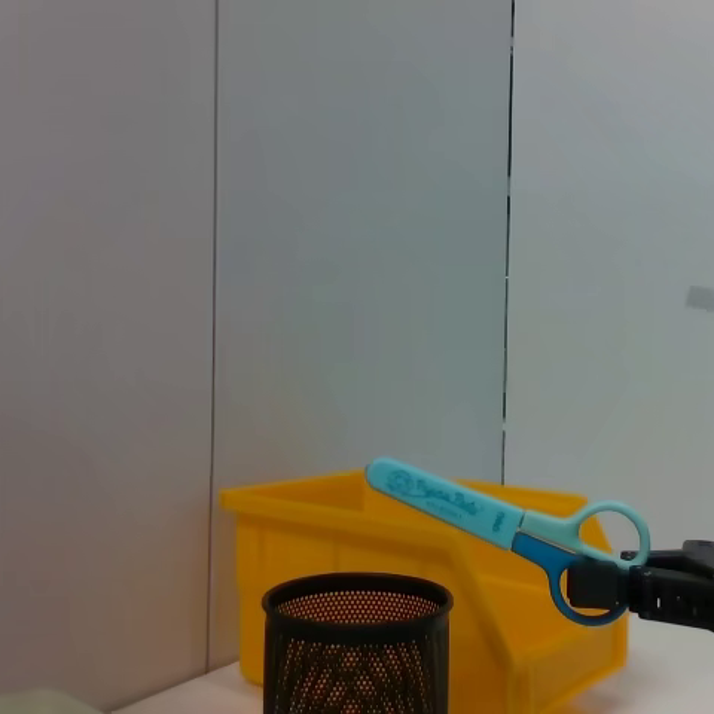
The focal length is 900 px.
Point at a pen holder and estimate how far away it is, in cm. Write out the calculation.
Location: (359, 649)
Opposite edges: (264, 643), (448, 643)
Apparent size = 448 - 264 = 184 px
Physical size ≈ 7.6 cm
Depth = focal length · physical size / apparent size = 900 · 7.6 / 184 = 37.2 cm
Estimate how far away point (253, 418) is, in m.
0.62
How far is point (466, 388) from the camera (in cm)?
86.8
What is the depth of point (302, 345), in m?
0.66
